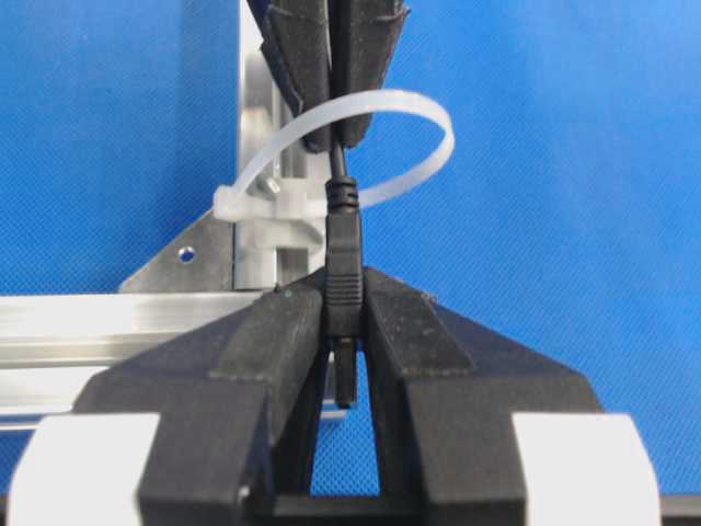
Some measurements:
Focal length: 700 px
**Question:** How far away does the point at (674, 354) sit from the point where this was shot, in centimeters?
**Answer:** I'd estimate 20.7 centimeters.

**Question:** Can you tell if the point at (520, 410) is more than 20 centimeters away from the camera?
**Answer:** no

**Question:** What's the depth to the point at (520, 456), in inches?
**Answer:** About 2.5 inches.

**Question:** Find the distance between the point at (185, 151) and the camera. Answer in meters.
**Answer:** It's 0.218 meters away.

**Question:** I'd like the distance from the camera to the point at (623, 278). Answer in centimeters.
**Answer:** The point at (623, 278) sits about 21.6 centimeters away.

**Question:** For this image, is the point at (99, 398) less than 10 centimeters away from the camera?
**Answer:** yes

